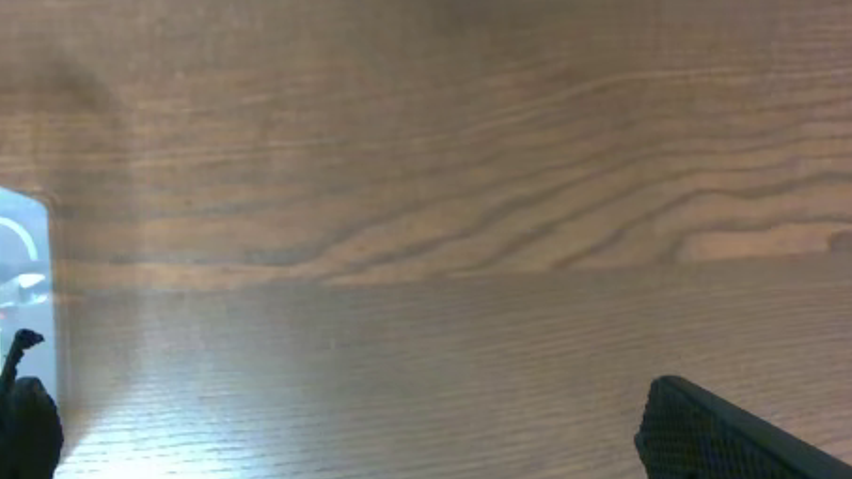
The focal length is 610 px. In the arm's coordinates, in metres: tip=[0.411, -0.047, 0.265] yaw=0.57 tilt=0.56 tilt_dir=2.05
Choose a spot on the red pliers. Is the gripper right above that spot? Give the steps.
Red pliers: pixel (21, 292)
Spot straight below the gripper: (319, 321)
Gap right in the picture ≈ -0.177 m
Gap up in the picture ≈ 0.017 m
Picture right, in the arm's axes = (cos(yaw), sin(yaw)) = (cos(0.57), sin(0.57)) = (0.842, 0.540)
Picture up, in the arm's axes = (-sin(yaw), cos(yaw)) = (-0.540, 0.842)
Move = gap right × picture right + gap up × picture up = -0.177 × (0.842, 0.540) + 0.017 × (-0.540, 0.842) = (-0.158, -0.081) m
Goal = tip + move = (0.411, -0.047) + (-0.158, -0.081) = (0.253, -0.128) m
Length of the move = √((-0.158)² + (-0.081)²) = 0.178 m
Lined up (within 0.02 m)? 0.178 ≥ 0.02, so no
